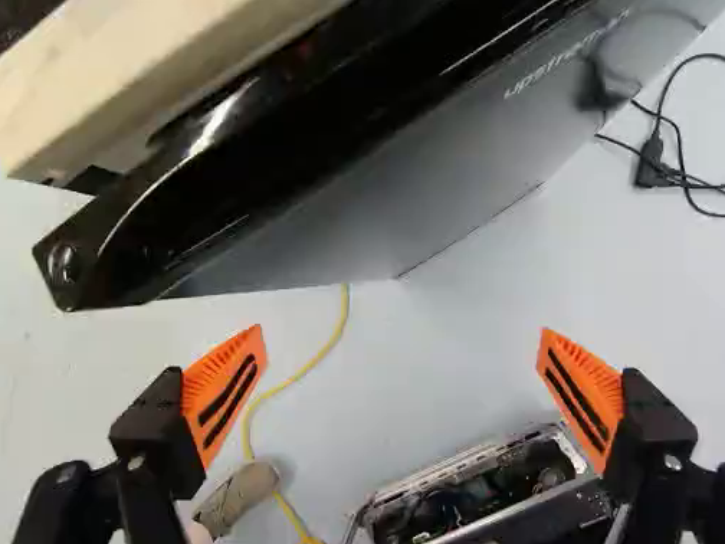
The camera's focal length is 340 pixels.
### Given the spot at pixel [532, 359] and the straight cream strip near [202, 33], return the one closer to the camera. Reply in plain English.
The straight cream strip near [202, 33], by the look of it.

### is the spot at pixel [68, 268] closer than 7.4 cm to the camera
no

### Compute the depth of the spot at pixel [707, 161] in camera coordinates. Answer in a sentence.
It's 74 cm away.

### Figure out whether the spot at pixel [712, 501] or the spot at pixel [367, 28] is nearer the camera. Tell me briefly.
The spot at pixel [712, 501], it seems.

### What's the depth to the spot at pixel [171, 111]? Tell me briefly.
Approximately 15 cm.

